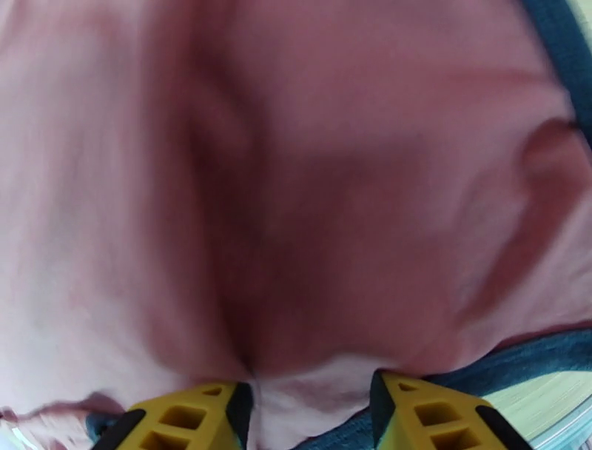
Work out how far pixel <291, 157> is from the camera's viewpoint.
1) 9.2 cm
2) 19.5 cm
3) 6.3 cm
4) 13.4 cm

3

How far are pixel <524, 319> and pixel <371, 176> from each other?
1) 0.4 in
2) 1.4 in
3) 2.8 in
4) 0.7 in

3

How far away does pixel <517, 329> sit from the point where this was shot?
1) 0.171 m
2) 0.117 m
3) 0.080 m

3

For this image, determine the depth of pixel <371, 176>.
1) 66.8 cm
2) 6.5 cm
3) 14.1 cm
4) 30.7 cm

2

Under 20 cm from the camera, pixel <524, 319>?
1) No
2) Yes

2

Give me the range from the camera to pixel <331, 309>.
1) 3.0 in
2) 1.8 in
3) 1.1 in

1

